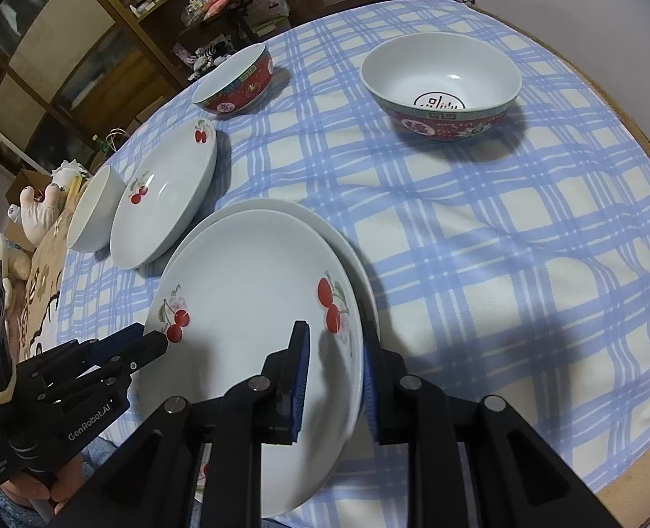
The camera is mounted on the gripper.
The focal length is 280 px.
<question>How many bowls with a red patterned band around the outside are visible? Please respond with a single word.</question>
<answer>Two</answer>
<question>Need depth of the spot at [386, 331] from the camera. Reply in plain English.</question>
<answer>The distance between the camera and the spot at [386, 331] comes out to 5.7in.</answer>
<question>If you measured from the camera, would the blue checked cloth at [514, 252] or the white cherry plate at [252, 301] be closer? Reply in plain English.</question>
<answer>Between the blue checked cloth at [514, 252] and the white cherry plate at [252, 301], the one that comes first in depth is the blue checked cloth.</answer>
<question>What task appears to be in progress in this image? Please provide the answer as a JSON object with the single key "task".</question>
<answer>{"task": "gripping and stacking dishes on a table"}</answer>
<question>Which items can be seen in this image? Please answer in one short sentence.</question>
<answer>The image shows plates, bowls, a checked tablecloth on a table, black grippers and part of a person's hand.</answer>
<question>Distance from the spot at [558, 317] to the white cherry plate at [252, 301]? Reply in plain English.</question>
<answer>Straight-line distance, the white cherry plate at [252, 301] to the spot at [558, 317]: 7.1in.</answer>
